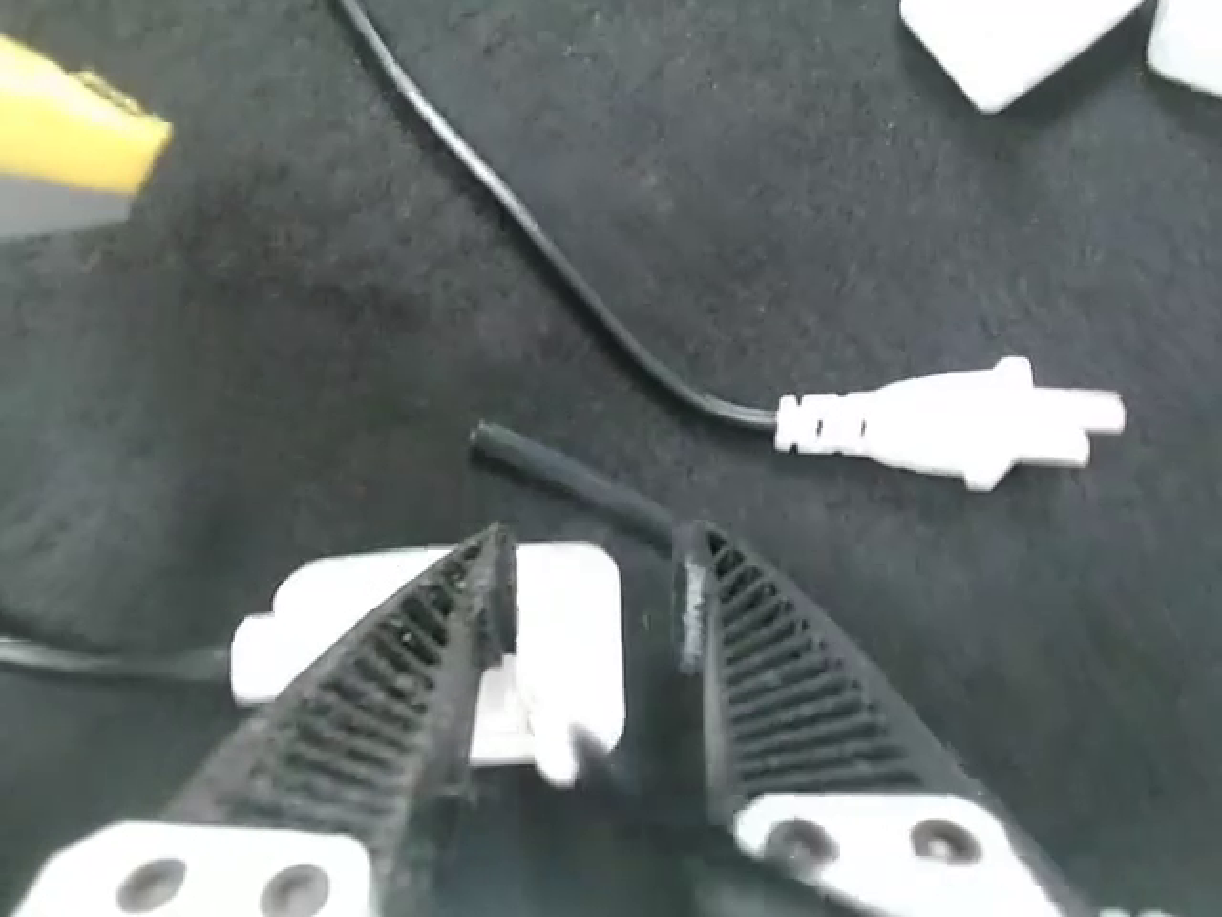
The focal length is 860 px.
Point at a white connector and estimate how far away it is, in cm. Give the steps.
Location: (974, 425)
Edges: (941, 375), (958, 477)
Span in the image = √((958 - 941)² + (477 - 375)²) = 103 px
True span ≈ 1.8 cm
Distance from the camera = focal length × true span / span in the image = 860 × 1.8 / 103 = 15.0 cm
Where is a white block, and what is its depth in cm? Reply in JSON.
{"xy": [999, 48], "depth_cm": 16.0}
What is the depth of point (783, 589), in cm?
11.0
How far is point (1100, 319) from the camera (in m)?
0.16
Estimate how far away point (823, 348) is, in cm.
15.6
